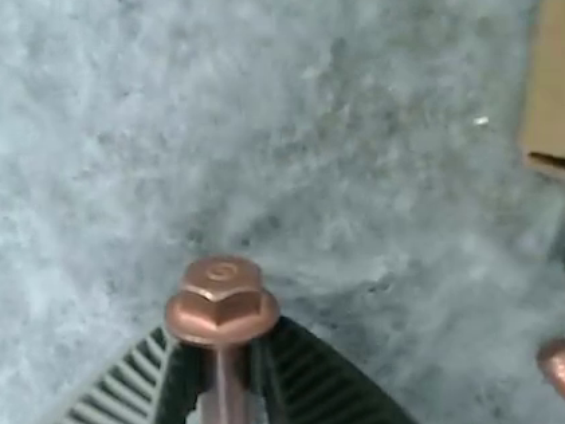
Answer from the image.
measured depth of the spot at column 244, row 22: 11.8cm
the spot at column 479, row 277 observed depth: 13.0cm
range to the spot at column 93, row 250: 12.2cm
